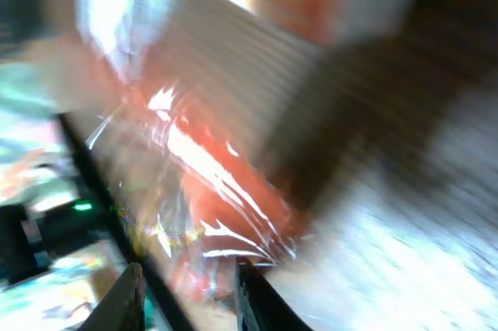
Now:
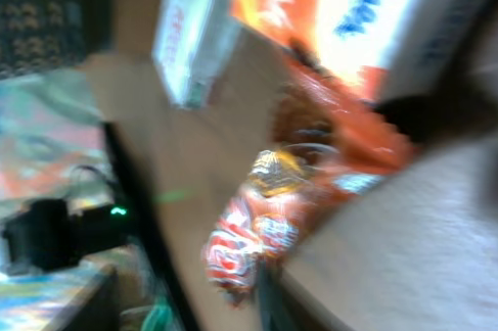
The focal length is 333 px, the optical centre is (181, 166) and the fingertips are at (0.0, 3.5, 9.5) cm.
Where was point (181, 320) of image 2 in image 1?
[167, 316]
